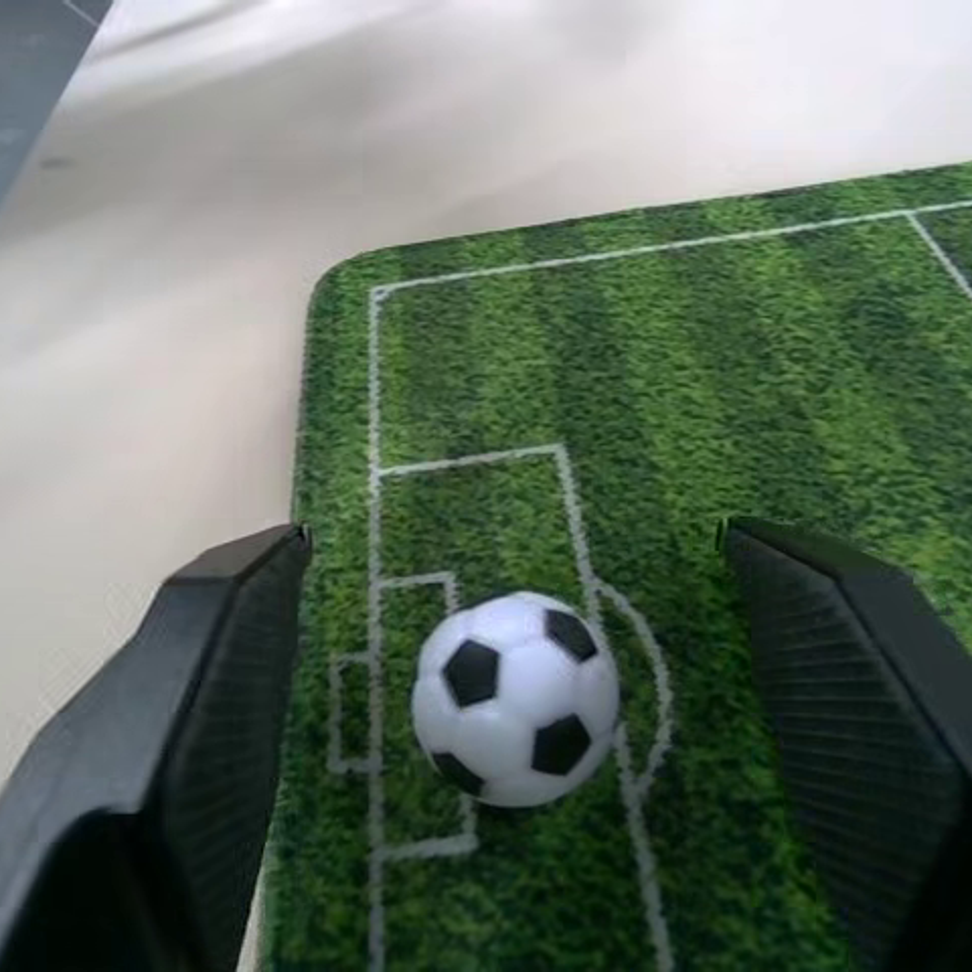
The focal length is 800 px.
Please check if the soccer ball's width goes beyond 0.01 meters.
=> yes
